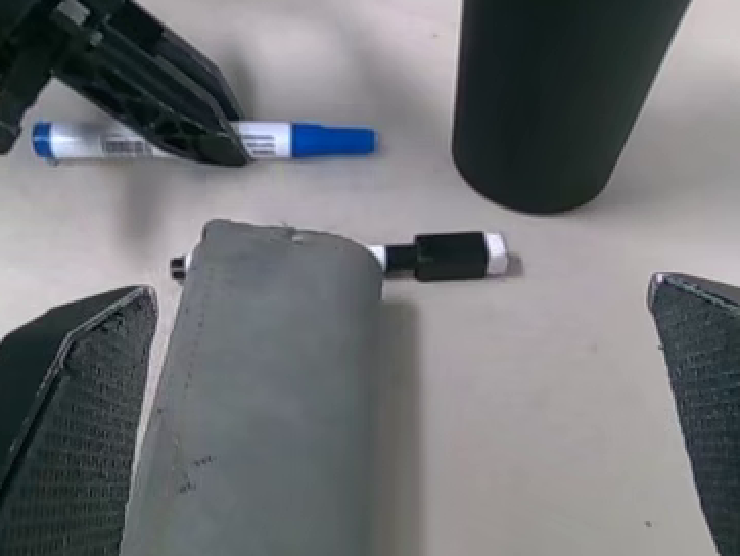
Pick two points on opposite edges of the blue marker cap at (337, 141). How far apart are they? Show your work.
True size ≈ 2.9 cm
Endpoints: (293, 141), (377, 141)
Size in the image = 377 - 293 = 84 px
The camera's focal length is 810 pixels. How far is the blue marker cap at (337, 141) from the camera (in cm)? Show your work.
Depth = focal length * true size / size in the image = 810 * 2.9 / 84 = 28.0 cm
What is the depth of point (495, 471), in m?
0.20
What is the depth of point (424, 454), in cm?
20.5
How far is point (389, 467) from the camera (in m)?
0.20
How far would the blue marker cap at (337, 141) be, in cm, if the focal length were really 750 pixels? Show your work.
Depth = focal length * true size / size in the image = 750 * 2.9 / 84 = 25.9 cm
